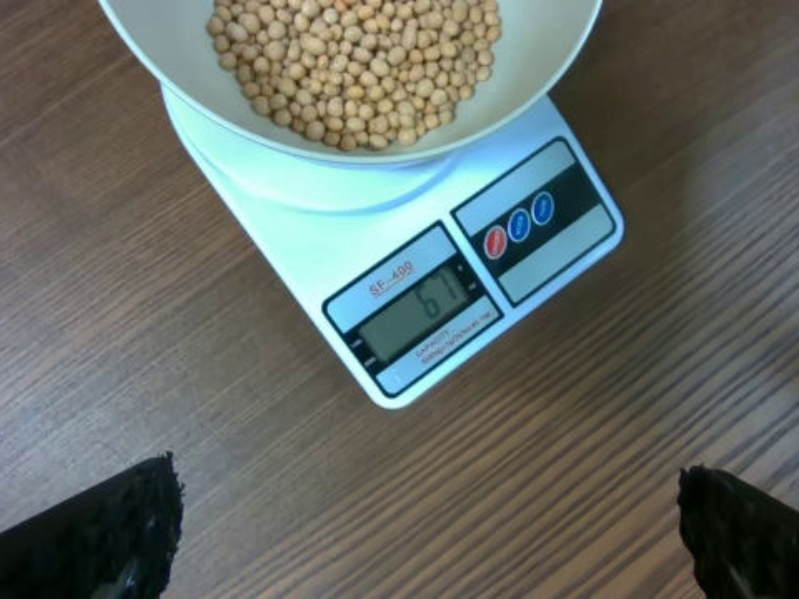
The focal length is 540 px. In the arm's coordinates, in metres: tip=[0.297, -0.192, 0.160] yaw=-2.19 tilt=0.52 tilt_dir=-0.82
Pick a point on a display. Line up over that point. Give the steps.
Display: pixel (436, 297)
Going straight down, the gripper lands at: (402, 389)
Gap right in the picture ≈ 0.016 m
Gap up in the picture ≈ 0.043 m
Picture right, in the arm's axes = (cos(yaw), sin(yaw)) = (cos(-2.19), sin(-2.19)) = (-0.580, -0.814)
Picture up, in the arm's axes = (-sin(yaw), cos(yaw)) = (0.814, -0.580)
Move = gap right × picture right + gap up × picture up = 0.016 × (-0.580, -0.814) + 0.043 × (0.814, -0.580) = (0.026, -0.038) m
Goal = tip + move = (0.297, -0.192) + (0.026, -0.038) = (0.323, -0.230) m
Distance to move = √(0.026² + (-0.038)²) = 0.046 m
Lined up already (within 0.02 m)? 0.046 ≥ 0.02, so no
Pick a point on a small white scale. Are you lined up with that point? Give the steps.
Small white scale: pixel (470, 232)
Going straight down, the gripper lands at: (402, 389)
Gap right in the picture ≈ 0.031 m
Gap up in the picture ≈ 0.074 m
Picture right, in the arm's axes = (cos(yaw), sin(yaw)) = (cos(-2.19), sin(-2.19)) = (-0.580, -0.814)
Picture up, in the arm's axes = (-sin(yaw), cos(yaw)) = (0.814, -0.580)
Move = gap right × picture right + gap up × picture up = 0.031 × (-0.580, -0.814) + 0.074 × (0.814, -0.580) = (0.042, -0.068) m
Goal = tip + move = (0.297, -0.192) + (0.042, -0.068) = (0.339, -0.260) m
Distance to move = √(0.042² + (-0.068)²) = 0.080 m
Lined up (within 0.02 m)? 0.080 ≥ 0.02, so no
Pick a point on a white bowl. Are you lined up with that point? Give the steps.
White bowl: pixel (160, 25)
Going straight down, the gripper lands at: (402, 389)
Gap right in the picture ≈ -0.085 m
Gap up in the picture ≈ 0.130 m
Picture right, in the arm's axes = (cos(yaw), sin(yaw)) = (cos(-2.19), sin(-2.19)) = (-0.580, -0.814)
Picture up, in the arm's axes = (-sin(yaw), cos(yaw)) = (0.814, -0.580)
Move = gap right × picture right + gap up × picture up = -0.085 × (-0.580, -0.814) + 0.130 × (0.814, -0.580) = (0.155, -0.006) m
Goal = tip + move = (0.297, -0.192) + (0.155, -0.006) = (0.452, -0.198) m
Distance to move = √(0.155² + (-0.006)²) = 0.155 m
Lined up (within 0.02 m)? 0.155 ≥ 0.02, so no
